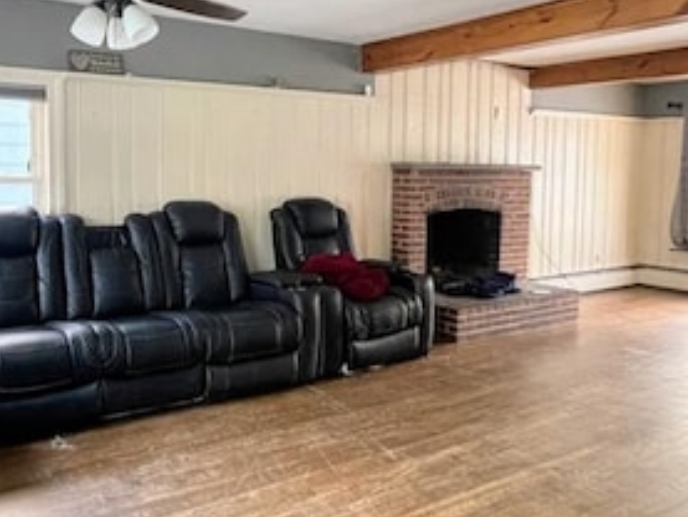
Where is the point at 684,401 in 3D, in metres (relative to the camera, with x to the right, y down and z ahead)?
(1.96, 0.81, 4.26)

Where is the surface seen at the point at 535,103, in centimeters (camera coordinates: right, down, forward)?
(194, -166, 715)

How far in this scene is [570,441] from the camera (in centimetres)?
356

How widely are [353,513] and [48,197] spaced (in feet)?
9.44

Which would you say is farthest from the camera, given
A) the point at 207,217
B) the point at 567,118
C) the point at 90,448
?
the point at 567,118

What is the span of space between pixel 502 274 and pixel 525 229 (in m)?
0.79

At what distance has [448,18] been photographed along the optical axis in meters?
4.78

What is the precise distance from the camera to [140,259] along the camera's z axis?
4159mm

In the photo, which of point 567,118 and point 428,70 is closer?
point 428,70

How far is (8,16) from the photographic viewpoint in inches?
155

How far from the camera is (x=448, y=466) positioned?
3.20m

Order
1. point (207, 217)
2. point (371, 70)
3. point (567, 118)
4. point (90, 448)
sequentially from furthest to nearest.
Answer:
point (567, 118), point (371, 70), point (207, 217), point (90, 448)

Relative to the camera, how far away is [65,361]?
3.28 metres

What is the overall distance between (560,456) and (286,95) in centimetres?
326

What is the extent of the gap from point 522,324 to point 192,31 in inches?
142

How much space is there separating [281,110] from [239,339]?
2.13 meters

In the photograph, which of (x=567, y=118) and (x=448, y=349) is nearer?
(x=448, y=349)

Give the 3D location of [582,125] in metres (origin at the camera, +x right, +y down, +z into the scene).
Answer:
(2.56, -1.50, 7.62)

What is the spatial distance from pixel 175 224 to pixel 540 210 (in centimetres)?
433

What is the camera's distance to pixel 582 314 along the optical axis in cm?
674

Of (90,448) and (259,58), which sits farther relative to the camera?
(259,58)

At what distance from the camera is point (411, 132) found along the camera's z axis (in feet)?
20.2

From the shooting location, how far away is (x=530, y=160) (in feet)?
23.7
